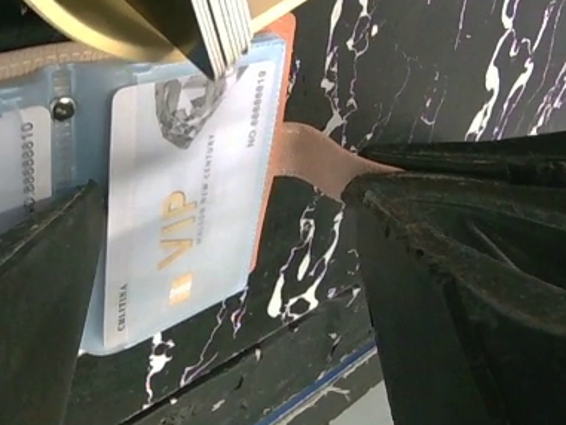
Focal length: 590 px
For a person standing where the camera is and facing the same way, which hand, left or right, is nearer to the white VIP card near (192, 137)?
Left.

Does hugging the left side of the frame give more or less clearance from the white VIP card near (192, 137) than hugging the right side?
Less.

